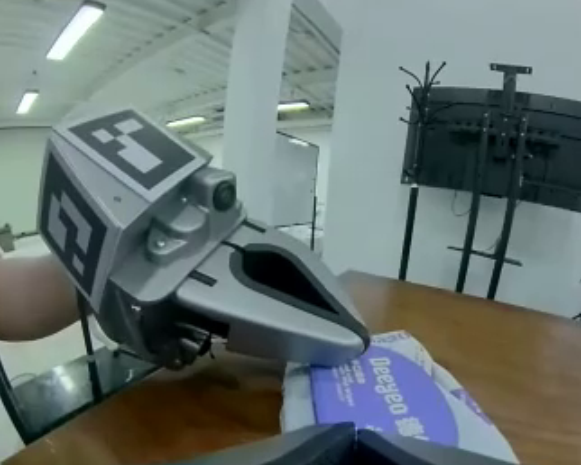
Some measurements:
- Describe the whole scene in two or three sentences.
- A grey gripper with black-and-white square markers on its mount reaches over a wooden table, next to a white and purple package. Behind it is a bright indoor space with white walls, a pillar and ceiling strip lights. A black coat rack and the back of a large screen on a stand are at the right.
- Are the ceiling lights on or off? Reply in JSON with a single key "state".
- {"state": "on"}
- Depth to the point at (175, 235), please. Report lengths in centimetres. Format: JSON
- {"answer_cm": 14.3}
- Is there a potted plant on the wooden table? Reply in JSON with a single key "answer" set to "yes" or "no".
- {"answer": "no"}
